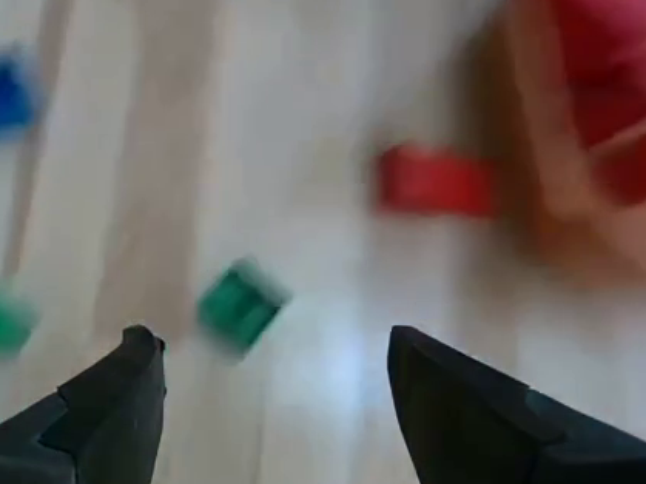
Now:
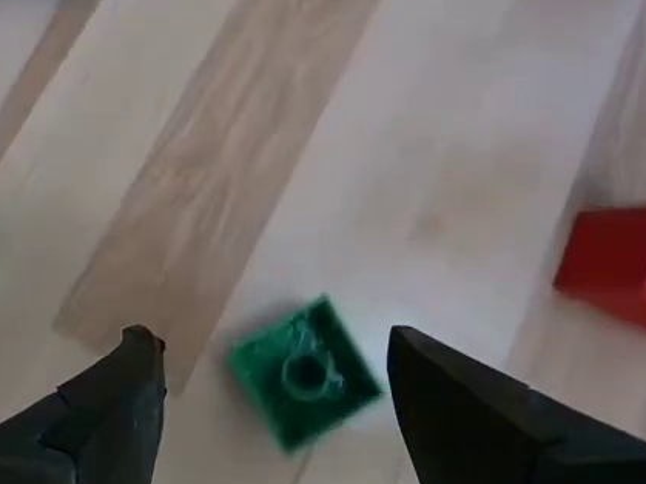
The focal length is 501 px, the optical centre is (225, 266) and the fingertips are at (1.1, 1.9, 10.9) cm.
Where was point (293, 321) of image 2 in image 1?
[230, 277]
